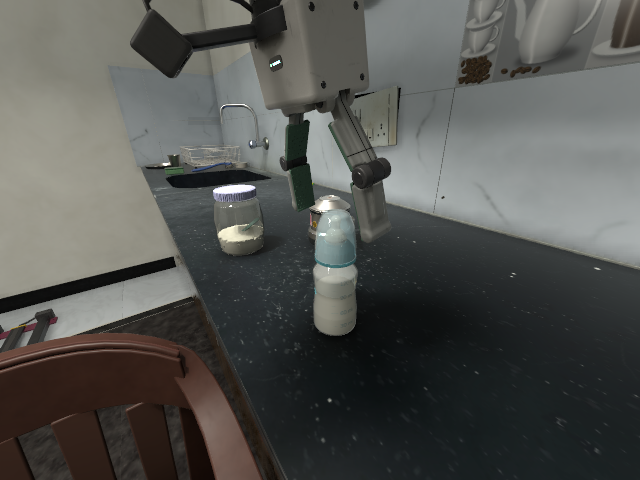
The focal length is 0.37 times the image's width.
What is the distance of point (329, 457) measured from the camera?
18.2 cm

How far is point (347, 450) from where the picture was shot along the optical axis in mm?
186

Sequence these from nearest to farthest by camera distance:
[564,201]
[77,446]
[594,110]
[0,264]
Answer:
[77,446] < [594,110] < [564,201] < [0,264]

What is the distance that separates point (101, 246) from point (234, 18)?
1711 mm

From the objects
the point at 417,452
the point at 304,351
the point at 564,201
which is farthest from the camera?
the point at 564,201

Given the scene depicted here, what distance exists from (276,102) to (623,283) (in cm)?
54.6

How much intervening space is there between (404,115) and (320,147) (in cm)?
40.8

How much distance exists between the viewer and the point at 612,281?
38.2 centimetres

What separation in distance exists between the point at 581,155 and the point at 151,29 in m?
0.620

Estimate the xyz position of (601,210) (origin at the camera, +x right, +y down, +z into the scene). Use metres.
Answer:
(0.481, -0.050, 0.433)

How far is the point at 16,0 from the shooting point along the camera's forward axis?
128.4cm

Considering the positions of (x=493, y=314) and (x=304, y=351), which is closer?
(x=304, y=351)

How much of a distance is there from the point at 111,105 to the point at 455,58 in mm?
1980

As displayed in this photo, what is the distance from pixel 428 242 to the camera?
0.524 meters

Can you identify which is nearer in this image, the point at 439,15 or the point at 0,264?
the point at 439,15

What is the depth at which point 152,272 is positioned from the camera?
6.681ft

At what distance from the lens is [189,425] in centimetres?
43.2

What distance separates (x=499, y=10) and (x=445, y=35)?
0.106 metres

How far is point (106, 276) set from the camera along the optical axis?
6.121 feet

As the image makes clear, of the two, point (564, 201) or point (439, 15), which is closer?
point (564, 201)

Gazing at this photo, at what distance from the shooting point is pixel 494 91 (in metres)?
0.514

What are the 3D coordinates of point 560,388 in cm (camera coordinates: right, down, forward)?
(21.6, 13.3, 22.7)

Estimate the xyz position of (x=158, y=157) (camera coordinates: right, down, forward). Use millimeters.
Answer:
(-1164, -594, 1824)
